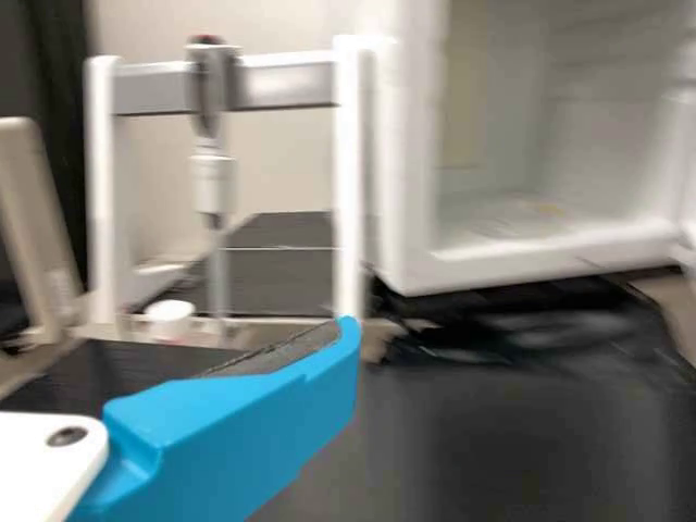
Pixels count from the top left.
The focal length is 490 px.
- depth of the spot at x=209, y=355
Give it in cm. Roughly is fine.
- The depth is 50 centimeters.
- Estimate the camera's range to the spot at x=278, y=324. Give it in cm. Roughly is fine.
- It's roughly 57 centimeters from the lens.
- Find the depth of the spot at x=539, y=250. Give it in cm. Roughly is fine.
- About 48 centimeters from the camera.
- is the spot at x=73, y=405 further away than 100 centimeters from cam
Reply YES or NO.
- NO
